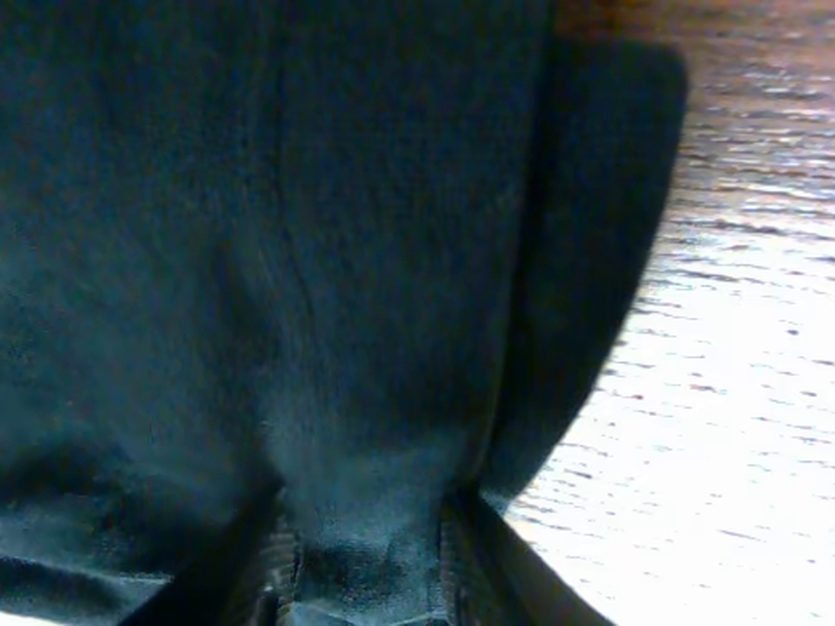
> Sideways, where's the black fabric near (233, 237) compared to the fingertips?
1.8 centimetres left
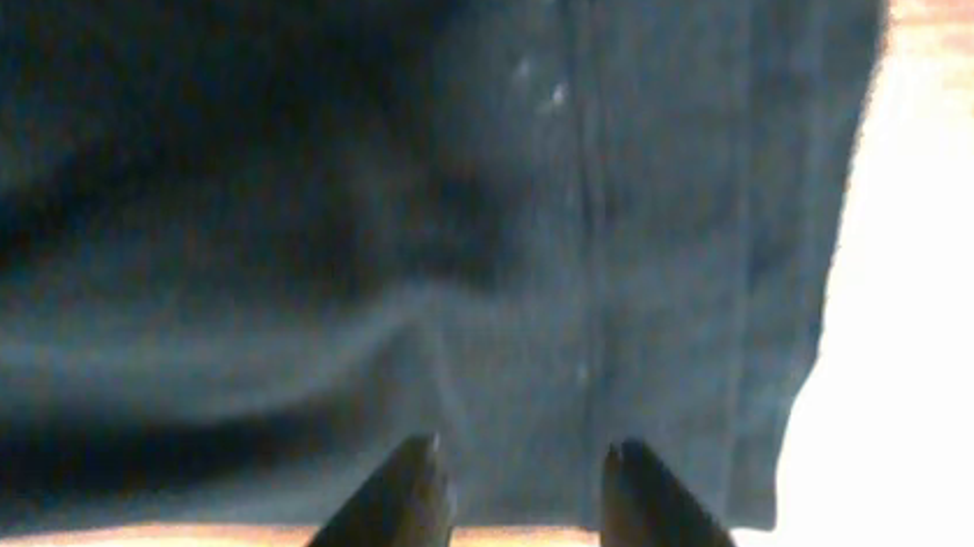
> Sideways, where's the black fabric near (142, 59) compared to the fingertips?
5.4 centimetres left
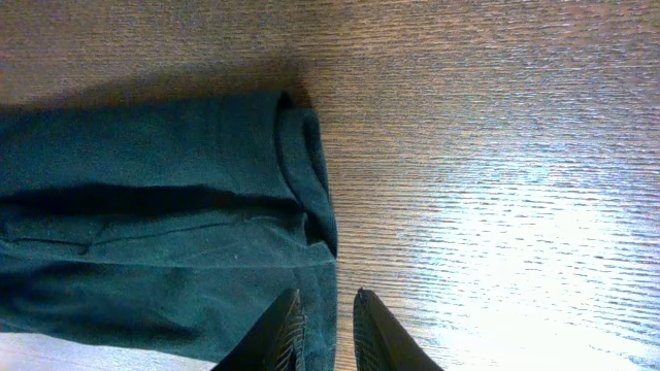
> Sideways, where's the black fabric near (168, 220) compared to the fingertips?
7.1 centimetres left
